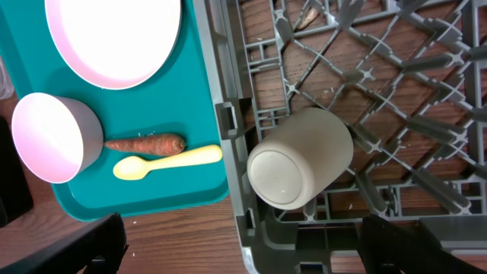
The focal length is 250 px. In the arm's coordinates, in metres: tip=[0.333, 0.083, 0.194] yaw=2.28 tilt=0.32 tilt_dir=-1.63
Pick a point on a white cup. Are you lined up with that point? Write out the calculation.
White cup: pixel (300, 158)
Spot straight below the gripper: (270, 159)
Offset right in the picture: about 0.021 m
Offset up in the picture: about 0.004 m
Picture right, in the arm's axes = (cos(yaw), sin(yaw)) = (cos(2.28), sin(2.28)) = (-0.651, 0.759)
Picture up, in the arm's axes = (-sin(yaw), cos(yaw)) = (-0.759, -0.651)
Move = offset right * picture right + offset up * picture up = 0.021 * (-0.651, 0.759) + 0.004 * (-0.759, -0.651) = (-0.017, 0.013) m
Target = tip + move = (0.333, 0.083) + (-0.017, 0.013) = (0.316, 0.096) m
Length of the move = sqrt((-0.017)^2 + 0.013^2) = 0.021 m
Lined up (within 0.02 m)? 0.021 >= 0.02, so no
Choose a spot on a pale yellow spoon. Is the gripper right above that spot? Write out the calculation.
Pale yellow spoon: pixel (132, 167)
Spot straight below the gripper: (270, 159)
Offset right in the picture: about -0.197 m
Offset up in the picture: about -0.058 m
Picture right, in the arm's axes = (cos(yaw), sin(yaw)) = (cos(2.28), sin(2.28)) = (-0.651, 0.759)
Picture up, in the arm's axes = (-sin(yaw), cos(yaw)) = (-0.759, -0.651)
Move = offset right * picture right + offset up * picture up = -0.197 * (-0.651, 0.759) + (-0.058) * (-0.759, -0.651) = (0.172, -0.112) m
Target = tip + move = (0.333, 0.083) + (0.172, -0.112) = (0.505, -0.029) m
Length of the move = sqrt(0.172^2 + (-0.112)^2) = 0.205 m
Lined up (within 0.02 m)? 0.205 >= 0.02, so no
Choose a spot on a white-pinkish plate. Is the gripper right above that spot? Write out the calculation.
White-pinkish plate: pixel (114, 35)
Spot straight below the gripper: (270, 159)
Offset right in the picture: about -0.215 m
Offset up in the picture: about 0.113 m
Picture right, in the arm's axes = (cos(yaw), sin(yaw)) = (cos(2.28), sin(2.28)) = (-0.651, 0.759)
Picture up, in the arm's axes = (-sin(yaw), cos(yaw)) = (-0.759, -0.651)
Move = offset right * picture right + offset up * picture up = -0.215 * (-0.651, 0.759) + 0.113 * (-0.759, -0.651) = (0.054, -0.237) m
Target = tip + move = (0.333, 0.083) + (0.054, -0.237) = (0.387, -0.154) m
Length of the move = sqrt(0.054^2 + (-0.237)^2) = 0.243 m
Lined up (within 0.02 m)? 0.243 >= 0.02, so no
